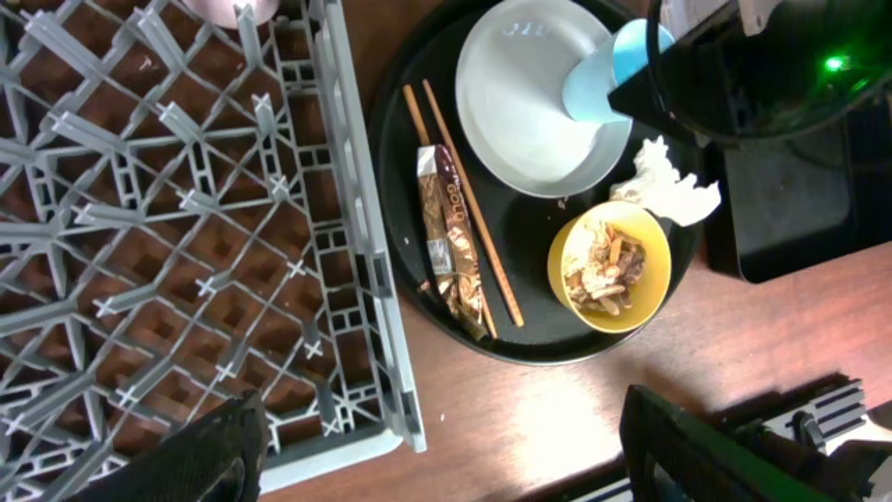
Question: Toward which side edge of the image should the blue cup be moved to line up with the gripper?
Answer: left

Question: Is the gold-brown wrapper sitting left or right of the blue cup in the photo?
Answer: left

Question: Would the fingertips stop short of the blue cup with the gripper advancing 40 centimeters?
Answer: no

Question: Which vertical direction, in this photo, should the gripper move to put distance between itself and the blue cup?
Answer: down

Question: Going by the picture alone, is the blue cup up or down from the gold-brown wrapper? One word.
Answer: up

